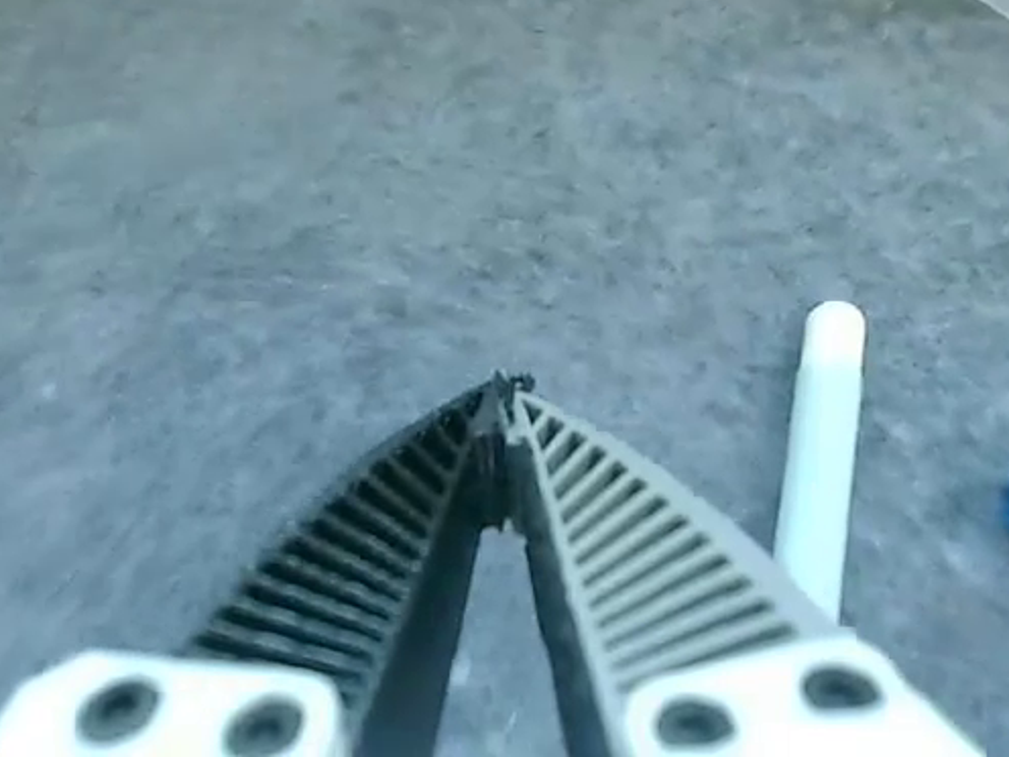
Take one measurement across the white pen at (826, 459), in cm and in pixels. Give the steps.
Physical size: about 1.2 cm
Endpoints: (787, 455), (852, 462)
Apparent size = sqrt((852 - 787)^2 + (462 - 455)^2) = 65 px
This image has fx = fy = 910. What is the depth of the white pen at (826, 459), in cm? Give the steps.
Distance from the camera = focal length * physical size / apparent size = 910 * 1.2 / 65 = 16.8 cm
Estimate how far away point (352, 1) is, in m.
0.278
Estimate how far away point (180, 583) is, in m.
0.202
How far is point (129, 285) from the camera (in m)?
0.246
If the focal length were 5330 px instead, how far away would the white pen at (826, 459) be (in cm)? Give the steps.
Distance from the camera = focal length * physical size / apparent size = 5330 * 1.2 / 65 = 98.4 cm
